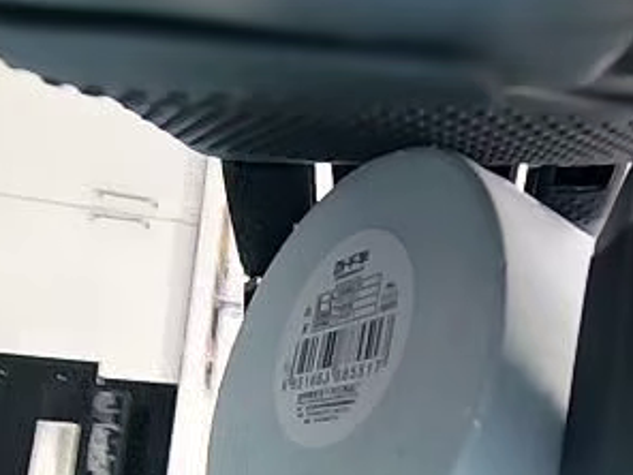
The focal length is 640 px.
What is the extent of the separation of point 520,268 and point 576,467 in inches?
0.85

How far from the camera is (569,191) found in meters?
0.12

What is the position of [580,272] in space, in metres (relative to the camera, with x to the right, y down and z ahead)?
(0.031, 0.004, 0.071)

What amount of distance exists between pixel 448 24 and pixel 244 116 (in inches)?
1.53

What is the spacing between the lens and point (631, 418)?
49mm

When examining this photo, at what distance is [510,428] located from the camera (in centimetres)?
6.0

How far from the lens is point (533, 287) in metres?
0.07

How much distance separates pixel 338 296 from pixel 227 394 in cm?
2.9

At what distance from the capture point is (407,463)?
0.213 ft

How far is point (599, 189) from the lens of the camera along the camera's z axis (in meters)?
0.12

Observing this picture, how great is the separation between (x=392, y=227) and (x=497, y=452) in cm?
3.7

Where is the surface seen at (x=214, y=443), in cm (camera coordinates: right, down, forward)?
(-1.6, 3.3, 10.2)

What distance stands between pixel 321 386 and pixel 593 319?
0.131 feet

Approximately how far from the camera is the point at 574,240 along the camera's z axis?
7.6 cm

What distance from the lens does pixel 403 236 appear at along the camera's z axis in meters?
0.09

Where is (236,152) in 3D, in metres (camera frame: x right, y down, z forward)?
(-0.011, -0.012, 0.104)

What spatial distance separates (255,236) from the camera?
13.3cm
